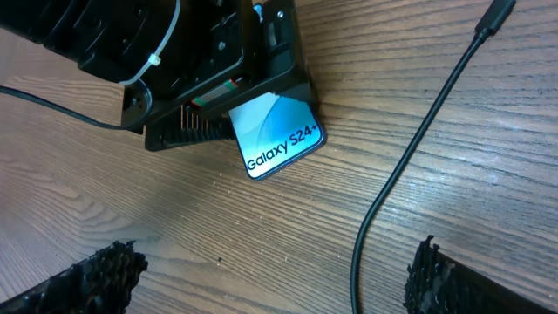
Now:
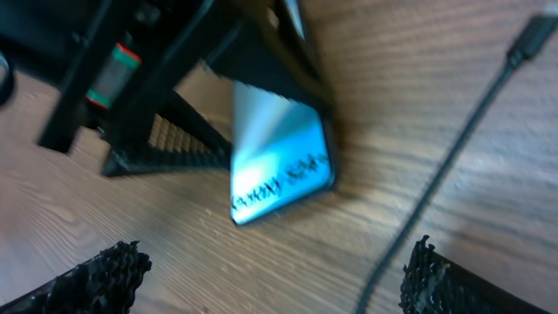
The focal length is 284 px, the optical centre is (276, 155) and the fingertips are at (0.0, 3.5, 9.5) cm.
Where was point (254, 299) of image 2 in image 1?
[265, 244]
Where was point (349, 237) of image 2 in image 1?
[350, 183]
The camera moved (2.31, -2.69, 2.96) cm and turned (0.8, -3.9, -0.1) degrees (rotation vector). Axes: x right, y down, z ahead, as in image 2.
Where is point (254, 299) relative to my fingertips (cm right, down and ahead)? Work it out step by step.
Same point in image 1: (265, 244)
Lens distortion: small
Corrected for the turn = (265, 244) rotated by (-0.8, 3.9, 0.1) degrees = (284, 248)
Parallax in y = 248 - 299 = -51 px
Pixels from centre = 248 - 155 = 93 px
Depth = (focal length × move down - pixels from centre × move ahead) / parallax = (284 × (-2.69) - 93 × 2.96) / (-51) = (-763.96 - 275.28) / (-51) = -1039.24 / (-51) = 20.4 cm
Right of the camera = (x - centre x) × depth / focal length = (254 - 276) × 20.4 / 284 = -1.6 cm
Down from the camera = (y - centre y) × depth / focal length = (299 - 155) × 20.4 / 284 = 10.3 cm
Offset = (right, down, depth) - fingertips = (-1.6, 10.3, 20.4) - (0.0, 3.5, 9.5) = (-1.6, 6.8, 10.9) cm
Between the fingers? no
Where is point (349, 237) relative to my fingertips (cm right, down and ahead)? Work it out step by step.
Same point in image 1: (350, 183)
Lens distortion: small
Corrected for the turn = (350, 183) rotated by (-0.8, 3.9, 0.1) degrees = (371, 188)
Parallax in y = 188 - 237 = -49 px
Pixels from centre = 188 - 155 = 33 px
Depth = (focal length × move down - pixels from centre × move ahead) / parallax = (284 × (-2.69) - 33 × 2.96) / (-49) = (-763.96 - 97.68) / (-49) = -861.64 / (-49) = 17.6 cm
Right of the camera = (x - centre x) × depth / focal length = (349 - 276) × 17.6 / 284 = 4.5 cm
Down from the camera = (y - centre y) × depth / focal length = (237 - 155) × 17.6 / 284 = 5.1 cm
Offset = (right, down, depth) - fingertips = (4.5, 5.1, 17.6) - (0.0, 3.5, 9.5) = (4.5, 1.6, 8.1) cm
Between the fingers? no
